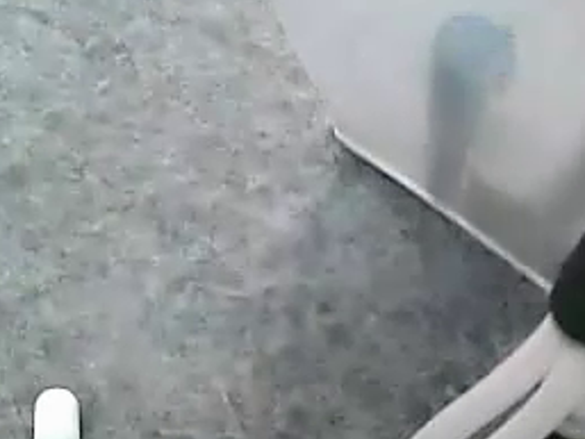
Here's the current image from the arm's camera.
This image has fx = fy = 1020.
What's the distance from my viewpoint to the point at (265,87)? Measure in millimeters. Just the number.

362

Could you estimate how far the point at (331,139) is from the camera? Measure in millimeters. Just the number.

350

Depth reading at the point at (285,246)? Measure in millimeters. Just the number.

314

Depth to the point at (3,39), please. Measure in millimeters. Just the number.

355

